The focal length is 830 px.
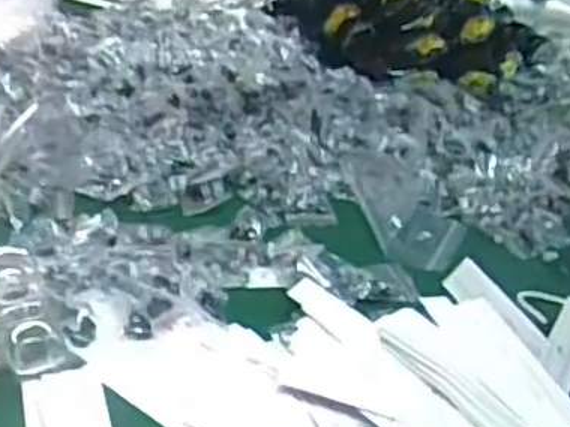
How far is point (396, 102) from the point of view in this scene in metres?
0.982

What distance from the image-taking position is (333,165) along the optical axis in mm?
885

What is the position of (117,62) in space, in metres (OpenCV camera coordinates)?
(-0.202, -0.183, 1.001)

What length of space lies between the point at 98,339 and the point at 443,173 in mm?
450

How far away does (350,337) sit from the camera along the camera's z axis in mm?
663

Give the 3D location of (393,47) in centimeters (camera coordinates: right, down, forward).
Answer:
(14.3, -22.0, 111.5)

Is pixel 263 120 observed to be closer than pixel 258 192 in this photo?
No

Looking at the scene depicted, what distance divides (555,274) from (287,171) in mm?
277

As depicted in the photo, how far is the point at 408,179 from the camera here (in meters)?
0.902

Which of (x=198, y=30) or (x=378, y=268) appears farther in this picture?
(x=198, y=30)

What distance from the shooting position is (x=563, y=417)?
621 mm

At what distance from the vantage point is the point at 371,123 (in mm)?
973

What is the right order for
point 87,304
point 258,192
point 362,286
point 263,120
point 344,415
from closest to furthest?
point 344,415 < point 87,304 < point 362,286 < point 258,192 < point 263,120

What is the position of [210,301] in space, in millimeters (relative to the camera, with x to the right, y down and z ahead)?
(-60, 72, 672)

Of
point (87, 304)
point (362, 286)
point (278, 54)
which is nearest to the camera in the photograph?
point (87, 304)

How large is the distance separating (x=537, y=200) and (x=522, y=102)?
0.939 feet

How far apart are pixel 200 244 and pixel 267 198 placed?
4.86 inches

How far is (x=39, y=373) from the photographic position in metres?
0.574

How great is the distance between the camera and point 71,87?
957 millimetres

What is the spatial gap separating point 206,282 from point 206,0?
0.720 m

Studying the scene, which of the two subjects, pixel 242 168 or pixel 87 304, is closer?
pixel 87 304

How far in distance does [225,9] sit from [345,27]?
0.193m

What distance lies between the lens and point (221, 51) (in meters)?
1.099
